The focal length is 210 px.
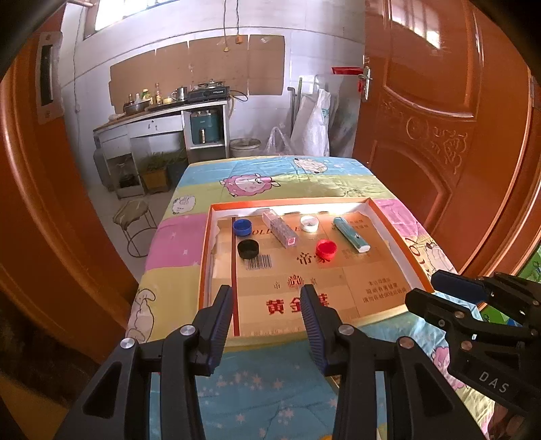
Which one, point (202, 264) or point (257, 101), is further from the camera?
point (257, 101)

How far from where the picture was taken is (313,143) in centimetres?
131.2

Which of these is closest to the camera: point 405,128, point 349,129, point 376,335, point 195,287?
point 376,335

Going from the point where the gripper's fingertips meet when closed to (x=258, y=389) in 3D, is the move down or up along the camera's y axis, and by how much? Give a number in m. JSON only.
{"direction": "down", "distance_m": 0.117}

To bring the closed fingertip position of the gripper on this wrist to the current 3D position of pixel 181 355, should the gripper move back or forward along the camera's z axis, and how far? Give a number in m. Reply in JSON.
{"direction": "back", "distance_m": 0.070}

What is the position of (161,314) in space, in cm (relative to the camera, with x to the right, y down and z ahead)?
(-13.2, 9.6, 22.0)

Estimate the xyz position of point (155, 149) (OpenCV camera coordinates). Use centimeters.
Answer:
(-108.3, -83.0, 163.9)

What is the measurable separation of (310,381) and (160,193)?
1915 mm

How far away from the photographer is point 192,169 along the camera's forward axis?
0.536 meters

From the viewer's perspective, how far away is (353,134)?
132.6 centimetres

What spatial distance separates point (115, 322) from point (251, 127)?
79.07 inches

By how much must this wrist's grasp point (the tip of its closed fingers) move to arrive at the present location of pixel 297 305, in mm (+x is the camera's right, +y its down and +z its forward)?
(34, 48, 108)

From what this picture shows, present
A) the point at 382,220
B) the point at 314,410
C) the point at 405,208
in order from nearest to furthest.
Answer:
the point at 314,410
the point at 382,220
the point at 405,208

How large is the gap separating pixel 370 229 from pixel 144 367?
1.210 feet

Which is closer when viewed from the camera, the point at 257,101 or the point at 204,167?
the point at 204,167

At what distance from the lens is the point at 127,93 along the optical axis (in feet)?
4.427

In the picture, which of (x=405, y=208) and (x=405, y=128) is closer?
(x=405, y=208)

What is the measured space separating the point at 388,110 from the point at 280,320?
914 millimetres

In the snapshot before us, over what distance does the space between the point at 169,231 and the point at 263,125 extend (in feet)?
6.052

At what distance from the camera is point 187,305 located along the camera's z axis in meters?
0.234

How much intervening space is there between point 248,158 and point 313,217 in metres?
0.335

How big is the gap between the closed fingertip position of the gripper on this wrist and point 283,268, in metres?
0.144

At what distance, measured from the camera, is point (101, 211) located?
1.505m

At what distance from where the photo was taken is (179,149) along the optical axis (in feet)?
5.533

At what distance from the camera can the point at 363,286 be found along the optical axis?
10.07 inches

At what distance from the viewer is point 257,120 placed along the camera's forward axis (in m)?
1.784

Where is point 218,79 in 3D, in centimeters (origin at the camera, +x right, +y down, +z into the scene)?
(-47.0, -146.1, 148.7)
